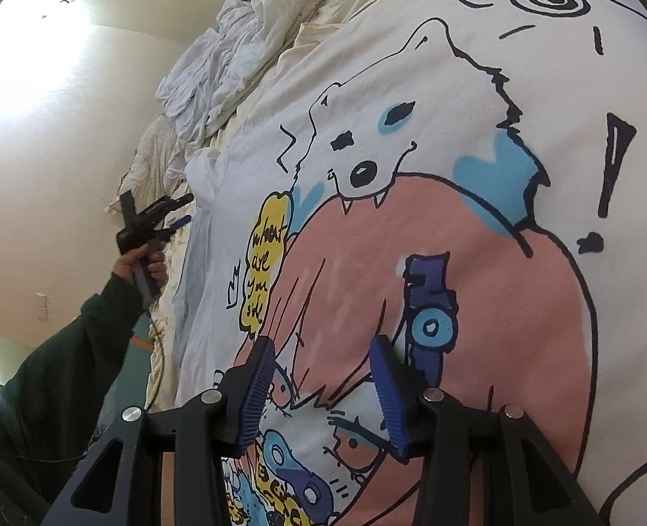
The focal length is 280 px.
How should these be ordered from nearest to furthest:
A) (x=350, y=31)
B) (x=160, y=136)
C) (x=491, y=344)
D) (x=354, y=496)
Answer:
1. (x=491, y=344)
2. (x=354, y=496)
3. (x=350, y=31)
4. (x=160, y=136)

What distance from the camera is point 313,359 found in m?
0.143

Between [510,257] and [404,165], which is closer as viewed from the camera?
[510,257]

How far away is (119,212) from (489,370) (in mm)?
1645

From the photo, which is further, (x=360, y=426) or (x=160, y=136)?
(x=160, y=136)

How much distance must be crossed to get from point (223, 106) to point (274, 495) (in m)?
0.762

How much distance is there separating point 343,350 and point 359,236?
55mm

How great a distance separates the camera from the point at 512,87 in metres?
0.071

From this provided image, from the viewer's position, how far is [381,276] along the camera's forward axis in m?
0.119

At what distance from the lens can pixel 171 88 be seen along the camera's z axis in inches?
32.37

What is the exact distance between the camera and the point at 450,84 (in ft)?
0.325

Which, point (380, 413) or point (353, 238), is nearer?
point (380, 413)

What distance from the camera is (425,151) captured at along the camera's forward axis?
0.358 ft

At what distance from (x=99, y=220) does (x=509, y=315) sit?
67.13 inches

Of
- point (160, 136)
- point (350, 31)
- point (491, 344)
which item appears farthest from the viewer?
point (160, 136)

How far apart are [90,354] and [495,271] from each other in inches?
19.77

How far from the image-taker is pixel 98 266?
3.881ft

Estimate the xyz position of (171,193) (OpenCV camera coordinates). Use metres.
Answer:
(-0.749, -0.351, 1.202)

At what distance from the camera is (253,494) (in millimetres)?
155

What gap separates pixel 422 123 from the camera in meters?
0.112

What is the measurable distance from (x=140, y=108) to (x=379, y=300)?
5.788ft

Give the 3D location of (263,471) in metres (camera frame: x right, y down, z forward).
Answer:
(-0.041, 0.145, 0.151)

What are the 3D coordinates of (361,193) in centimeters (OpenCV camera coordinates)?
(1.9, -3.6, 14.0)
